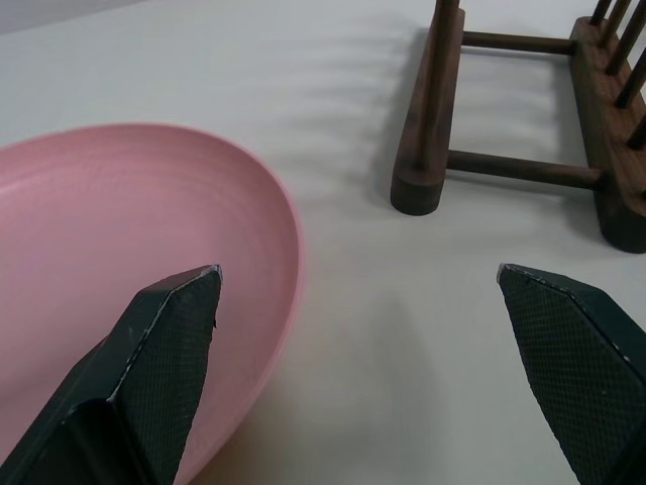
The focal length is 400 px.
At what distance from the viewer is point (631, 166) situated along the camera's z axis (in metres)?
0.181

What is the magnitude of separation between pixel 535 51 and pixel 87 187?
1.042ft

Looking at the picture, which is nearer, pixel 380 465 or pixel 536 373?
pixel 536 373

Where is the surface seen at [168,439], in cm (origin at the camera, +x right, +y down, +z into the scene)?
(-2.7, 3.4, 6.8)

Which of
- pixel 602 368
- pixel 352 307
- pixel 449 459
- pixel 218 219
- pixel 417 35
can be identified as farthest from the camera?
pixel 417 35

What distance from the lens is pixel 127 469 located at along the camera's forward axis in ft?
0.199

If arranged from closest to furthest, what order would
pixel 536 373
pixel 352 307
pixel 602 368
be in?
1. pixel 602 368
2. pixel 536 373
3. pixel 352 307

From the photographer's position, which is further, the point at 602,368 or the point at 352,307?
the point at 352,307

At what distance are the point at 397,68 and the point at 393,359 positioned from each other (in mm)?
232

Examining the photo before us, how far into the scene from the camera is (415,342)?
148 mm

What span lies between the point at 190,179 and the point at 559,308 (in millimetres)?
183

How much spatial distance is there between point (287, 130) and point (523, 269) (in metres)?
0.183

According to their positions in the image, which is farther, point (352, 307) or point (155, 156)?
point (155, 156)

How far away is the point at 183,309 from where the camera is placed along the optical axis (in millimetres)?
78

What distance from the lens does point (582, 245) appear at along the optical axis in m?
0.178

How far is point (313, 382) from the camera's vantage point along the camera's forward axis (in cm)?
13.9

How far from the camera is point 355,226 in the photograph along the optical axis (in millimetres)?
190

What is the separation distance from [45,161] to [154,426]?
0.206 meters

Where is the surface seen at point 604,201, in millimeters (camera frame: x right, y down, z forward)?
(134, -20, 185)

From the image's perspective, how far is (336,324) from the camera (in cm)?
15.5

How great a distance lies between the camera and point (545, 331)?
0.270 ft

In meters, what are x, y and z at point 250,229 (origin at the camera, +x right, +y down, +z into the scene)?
(-0.032, -0.006, 0.182)

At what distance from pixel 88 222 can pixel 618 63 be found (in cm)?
31.1
